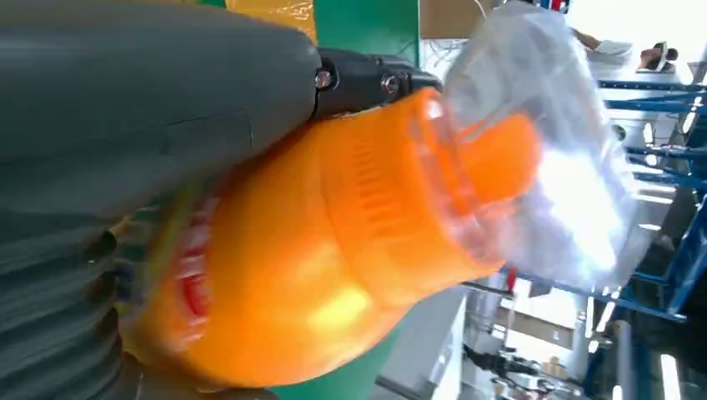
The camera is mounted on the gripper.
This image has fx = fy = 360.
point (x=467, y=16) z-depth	0.66 m.
